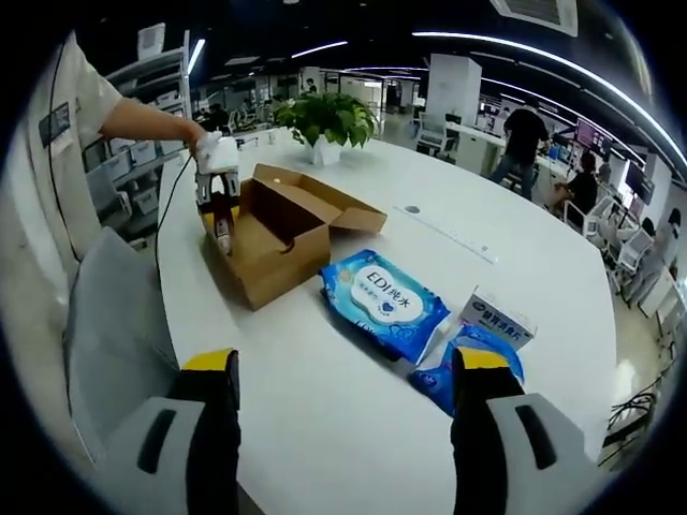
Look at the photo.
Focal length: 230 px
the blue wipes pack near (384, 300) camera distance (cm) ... 29.4
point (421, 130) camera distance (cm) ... 293.9
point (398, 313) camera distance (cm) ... 27.8
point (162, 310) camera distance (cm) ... 33.1
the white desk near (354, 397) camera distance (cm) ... 22.6
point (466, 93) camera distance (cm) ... 359.8
